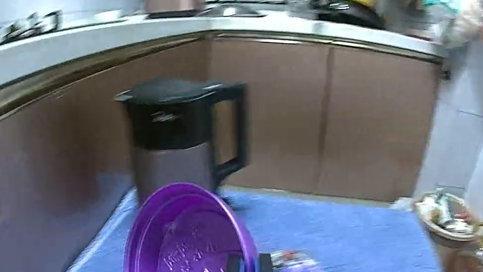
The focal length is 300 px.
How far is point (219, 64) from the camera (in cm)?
108.3
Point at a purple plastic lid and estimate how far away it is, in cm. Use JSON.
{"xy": [183, 234], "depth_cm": 16.0}
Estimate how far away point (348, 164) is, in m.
1.203
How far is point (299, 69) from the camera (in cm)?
105.0
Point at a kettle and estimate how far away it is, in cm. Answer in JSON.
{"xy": [170, 113], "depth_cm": 39.7}
